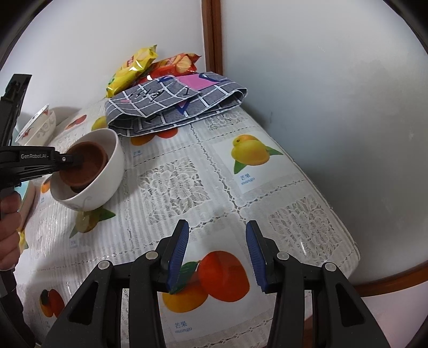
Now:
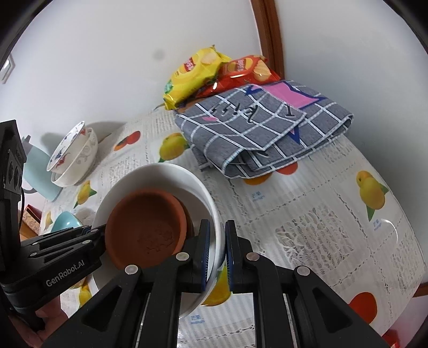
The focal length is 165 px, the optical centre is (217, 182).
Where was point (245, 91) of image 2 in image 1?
[159, 80]
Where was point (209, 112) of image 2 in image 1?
[128, 96]
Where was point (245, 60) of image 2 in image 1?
[176, 57]
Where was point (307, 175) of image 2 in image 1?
[183, 138]
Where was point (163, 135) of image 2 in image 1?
[99, 116]
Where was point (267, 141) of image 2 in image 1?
[152, 111]
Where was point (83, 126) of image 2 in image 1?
[46, 107]
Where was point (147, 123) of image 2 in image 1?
[93, 109]
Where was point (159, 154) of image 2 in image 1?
[91, 129]
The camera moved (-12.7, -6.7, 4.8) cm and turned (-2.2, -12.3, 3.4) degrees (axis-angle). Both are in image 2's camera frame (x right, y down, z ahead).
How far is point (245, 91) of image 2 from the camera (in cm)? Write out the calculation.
Match in image 1: (159, 80)
Lens distortion: too large to triangulate
Depth by eye ≈ 26.1 cm
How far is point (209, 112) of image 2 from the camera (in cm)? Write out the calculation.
Match in image 1: (128, 96)
Lens distortion: too large to triangulate
Depth by eye ≈ 26.6 cm
